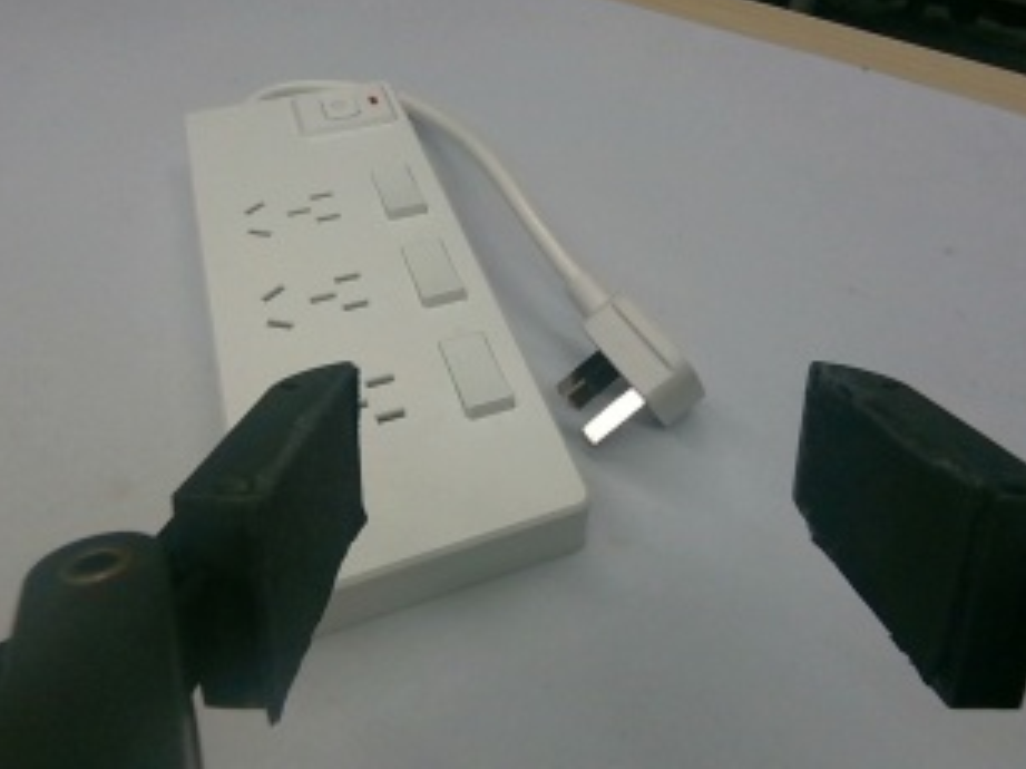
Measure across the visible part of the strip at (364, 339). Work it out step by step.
Real size ≈ 8.6 cm
Opposite edges: (222, 406), (486, 284)
Apparent size = √((486 - 222)² + (406 - 284)²) = 291 px
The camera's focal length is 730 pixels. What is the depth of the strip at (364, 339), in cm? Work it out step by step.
Distance = focal length · real size / apparent size = 730 · 8.6 / 291 = 21.6 cm
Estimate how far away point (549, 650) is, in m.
0.185
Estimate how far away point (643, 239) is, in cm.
28.5
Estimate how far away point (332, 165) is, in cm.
26.8
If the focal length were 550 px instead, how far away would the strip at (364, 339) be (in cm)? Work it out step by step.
Distance = focal length · real size / apparent size = 550 · 8.6 / 291 = 16.3 cm
